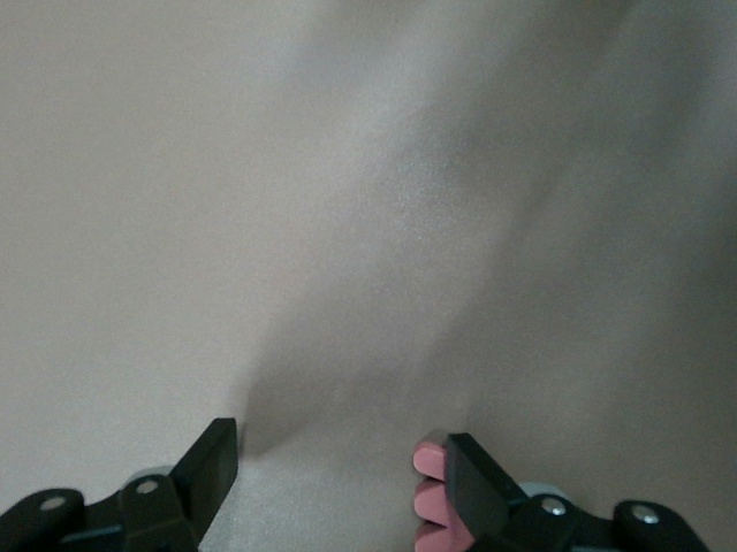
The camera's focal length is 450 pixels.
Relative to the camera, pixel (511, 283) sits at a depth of 6.1 in.
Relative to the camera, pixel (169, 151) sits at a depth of 6.7 in.
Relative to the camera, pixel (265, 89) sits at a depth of 6.7 in.
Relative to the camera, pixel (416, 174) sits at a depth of 6.3 in.
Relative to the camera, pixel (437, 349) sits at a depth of 6.0 in.
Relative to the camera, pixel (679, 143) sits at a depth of 6.1 in.
